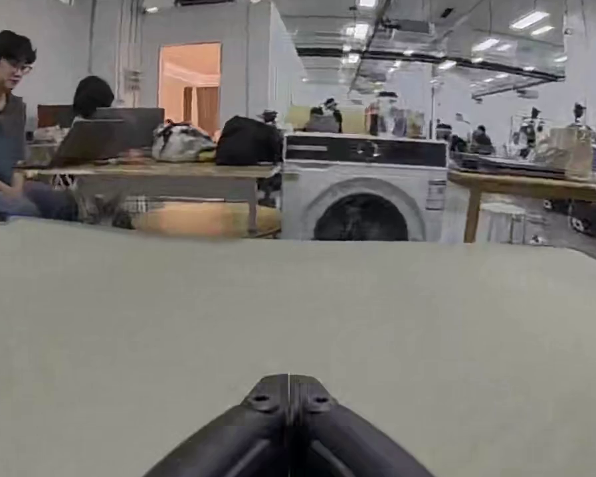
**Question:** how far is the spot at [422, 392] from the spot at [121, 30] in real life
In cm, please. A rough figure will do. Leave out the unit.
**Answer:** 661

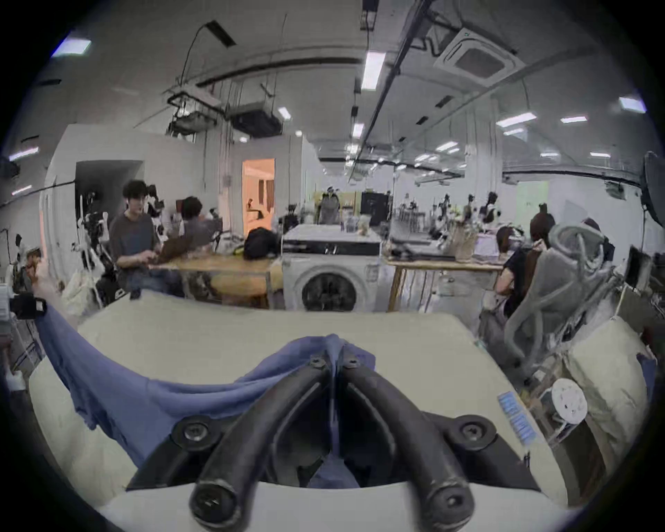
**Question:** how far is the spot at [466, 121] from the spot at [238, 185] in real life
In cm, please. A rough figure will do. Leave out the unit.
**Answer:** 761

